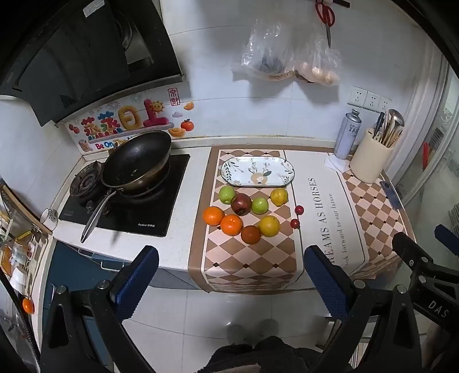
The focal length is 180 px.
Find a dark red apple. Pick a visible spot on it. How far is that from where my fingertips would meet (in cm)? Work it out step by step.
Where the fingertips would meet: at (230, 240), depth ≈ 13.1 cm
Dark red apple: at (241, 203), depth ≈ 52.9 cm
Ahead = object depth - fingertip depth = 52.9 - 13.1 = 39.8 cm
Right of the fingertips ≈ 3.2 cm
Down from the fingertips ≈ -0.7 cm
Distance = sqrt(ahead^2 + right^2 + down^2) = sqrt(39.8^2 + 3.2^2 + (-0.7)^2) = 39.9 cm
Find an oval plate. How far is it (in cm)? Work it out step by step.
Pixel: (239, 171)
Edge pixels: (221, 171), (294, 172)
Size in pixels = sqrt((294 - 221)^2 + (172 - 171)^2) = 73 px
Physical size ≈ 28.1 cm
Depth = focal length * physical size / size in pixels = 180 * 28.1 / 73 = 69.3 cm
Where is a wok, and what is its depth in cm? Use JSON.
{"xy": [132, 167], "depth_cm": 66.3}
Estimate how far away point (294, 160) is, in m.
0.72
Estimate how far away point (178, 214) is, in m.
0.58
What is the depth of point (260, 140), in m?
0.77
